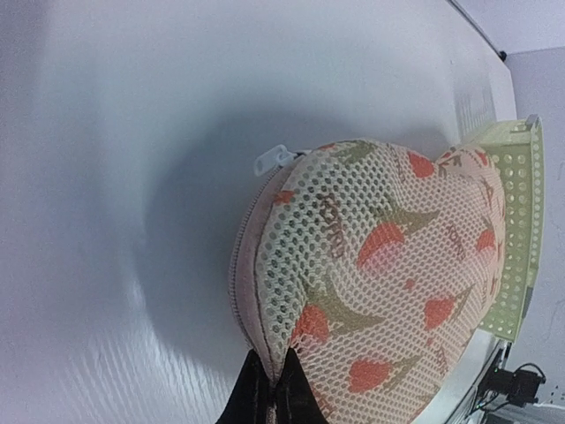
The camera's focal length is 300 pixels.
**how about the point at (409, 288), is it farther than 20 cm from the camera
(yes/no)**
No.

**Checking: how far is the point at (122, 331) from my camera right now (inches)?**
4.2

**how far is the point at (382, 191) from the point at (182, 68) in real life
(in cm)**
9.7

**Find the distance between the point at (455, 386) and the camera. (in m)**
0.388

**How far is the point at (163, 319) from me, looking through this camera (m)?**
0.117

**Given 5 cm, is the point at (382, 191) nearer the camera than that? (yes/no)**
No.

